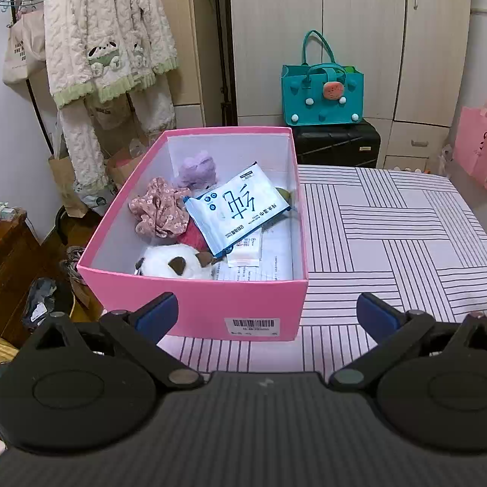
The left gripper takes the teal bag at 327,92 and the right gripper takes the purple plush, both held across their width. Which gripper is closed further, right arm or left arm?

right arm

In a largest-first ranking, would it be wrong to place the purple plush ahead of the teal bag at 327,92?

yes

